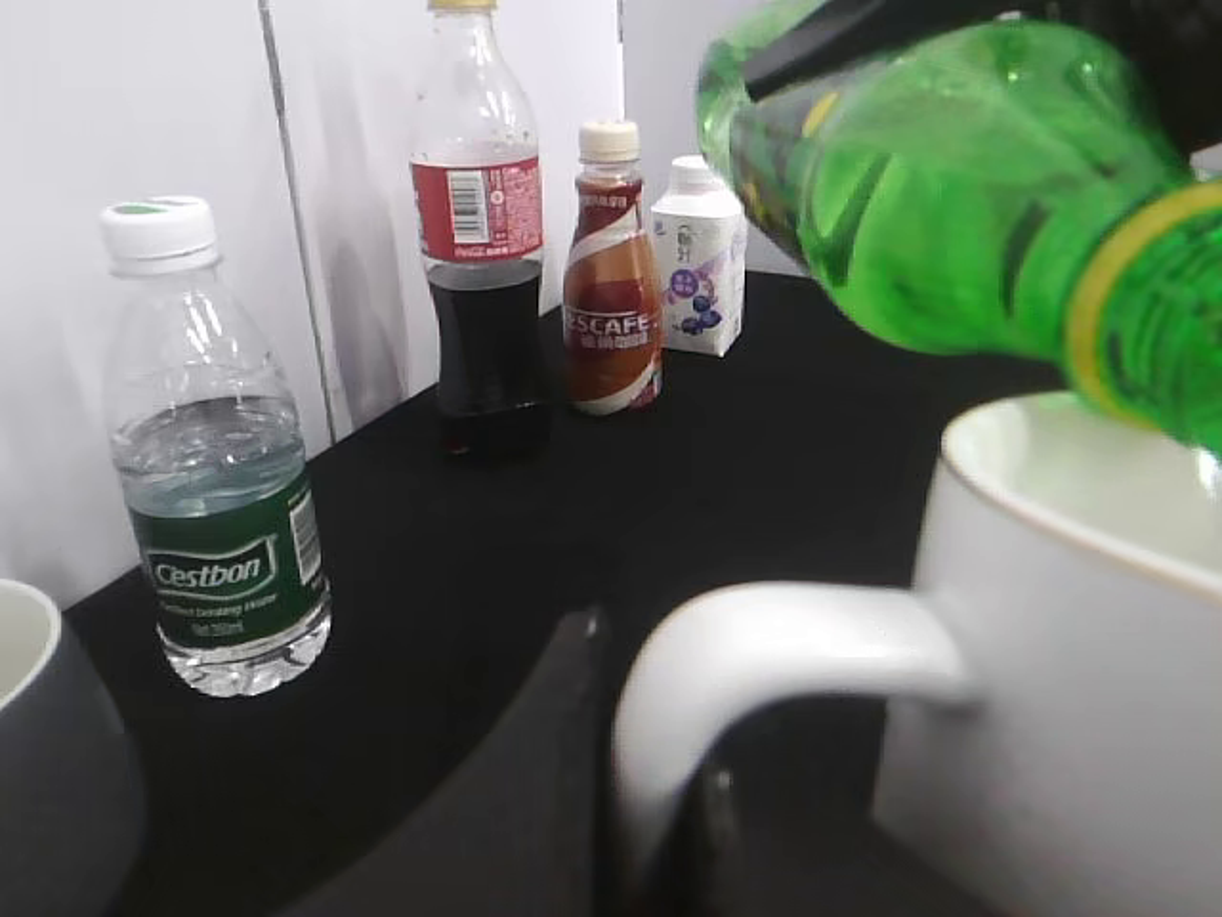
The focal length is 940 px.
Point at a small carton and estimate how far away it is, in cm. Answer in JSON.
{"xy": [697, 258], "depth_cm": 62.2}
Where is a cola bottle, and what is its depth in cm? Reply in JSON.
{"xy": [480, 230], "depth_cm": 44.9}
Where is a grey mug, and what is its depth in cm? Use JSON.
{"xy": [48, 767], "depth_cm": 23.3}
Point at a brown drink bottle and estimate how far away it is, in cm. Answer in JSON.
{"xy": [611, 277], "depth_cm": 52.5}
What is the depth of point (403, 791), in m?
0.297
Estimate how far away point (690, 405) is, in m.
0.562
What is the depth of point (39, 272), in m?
0.360
